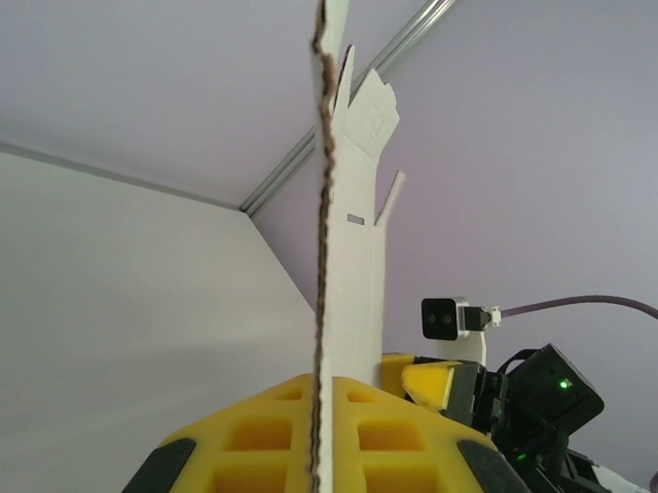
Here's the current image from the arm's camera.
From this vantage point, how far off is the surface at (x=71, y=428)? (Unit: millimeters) around 346mm
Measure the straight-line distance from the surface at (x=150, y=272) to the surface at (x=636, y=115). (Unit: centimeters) around 79.0cm
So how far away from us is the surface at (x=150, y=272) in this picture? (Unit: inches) around 22.2in
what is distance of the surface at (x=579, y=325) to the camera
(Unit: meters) around 0.667m
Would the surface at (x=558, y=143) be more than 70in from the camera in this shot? no
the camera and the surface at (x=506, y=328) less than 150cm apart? yes
